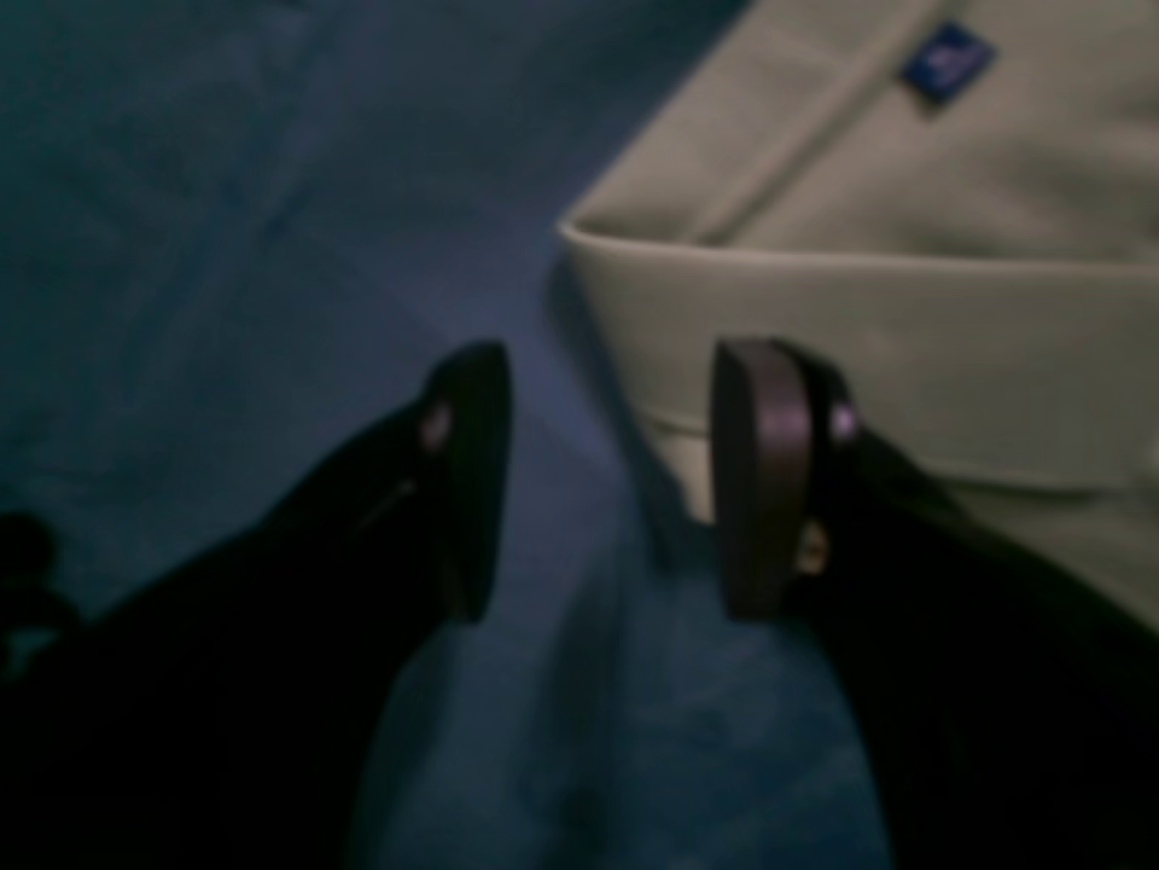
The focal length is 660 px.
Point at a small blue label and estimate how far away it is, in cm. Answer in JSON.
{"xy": [954, 56], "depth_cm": 14.6}
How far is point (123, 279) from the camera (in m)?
0.197
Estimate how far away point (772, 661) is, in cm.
21.1
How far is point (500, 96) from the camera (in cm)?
16.4
